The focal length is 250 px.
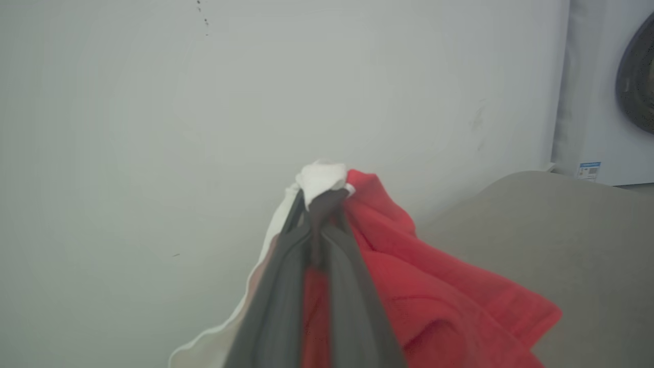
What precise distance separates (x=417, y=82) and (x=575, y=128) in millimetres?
728

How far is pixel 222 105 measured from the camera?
403 millimetres

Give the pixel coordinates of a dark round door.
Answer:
(633, 87)

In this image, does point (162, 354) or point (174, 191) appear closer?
point (174, 191)

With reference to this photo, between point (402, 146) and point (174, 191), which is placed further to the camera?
point (402, 146)

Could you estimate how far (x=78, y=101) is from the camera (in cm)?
33.2

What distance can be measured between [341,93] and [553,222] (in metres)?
0.490

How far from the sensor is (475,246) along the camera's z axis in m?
0.477

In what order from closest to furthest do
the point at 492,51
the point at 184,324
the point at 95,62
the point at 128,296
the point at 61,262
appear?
the point at 95,62 < the point at 61,262 < the point at 128,296 < the point at 184,324 < the point at 492,51

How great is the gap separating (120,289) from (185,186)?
21.7 cm

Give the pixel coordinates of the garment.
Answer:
(423, 286)

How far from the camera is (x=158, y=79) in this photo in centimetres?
36.2

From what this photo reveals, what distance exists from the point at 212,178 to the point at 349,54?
13.10 inches

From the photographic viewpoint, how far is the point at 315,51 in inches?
17.18

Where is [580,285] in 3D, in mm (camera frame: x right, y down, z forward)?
(379, 162, 346)

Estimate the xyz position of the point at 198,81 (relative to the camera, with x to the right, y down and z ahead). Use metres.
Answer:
(-0.197, -0.148, 0.382)

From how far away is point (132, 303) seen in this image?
432 mm

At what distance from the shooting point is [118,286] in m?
0.415

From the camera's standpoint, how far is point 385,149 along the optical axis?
1.797 feet
